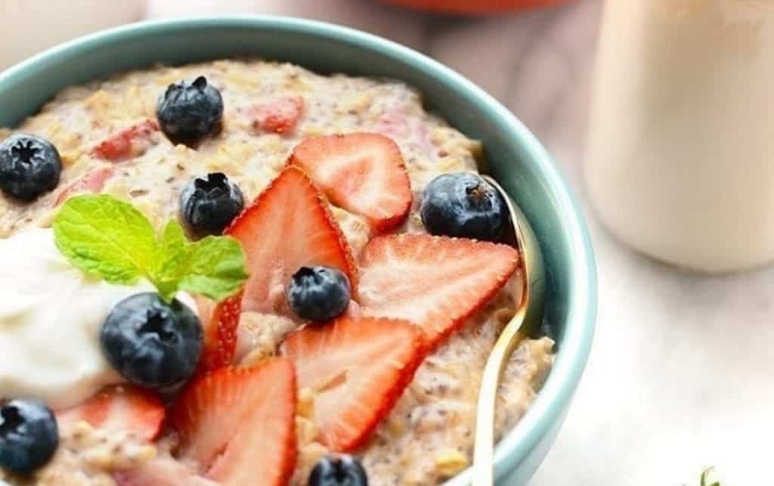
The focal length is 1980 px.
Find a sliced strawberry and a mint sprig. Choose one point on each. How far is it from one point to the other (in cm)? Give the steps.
Sliced strawberry: pixel (431, 280), depth ≈ 35.6 cm
Mint sprig: pixel (145, 252), depth ≈ 34.0 cm
Offset in the image plane ≈ 5.0 cm
Depth offset = 35.6 - 34.0 = 1.6 cm
Distance = sqrt(offset in the image plane^2 + depth offset^2) = sqrt(5.0^2 + 1.6^2) = 5.2 cm
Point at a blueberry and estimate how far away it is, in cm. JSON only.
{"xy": [152, 341], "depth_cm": 32.6}
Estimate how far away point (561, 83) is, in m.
0.461
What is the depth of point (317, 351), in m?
0.342
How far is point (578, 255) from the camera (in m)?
0.362
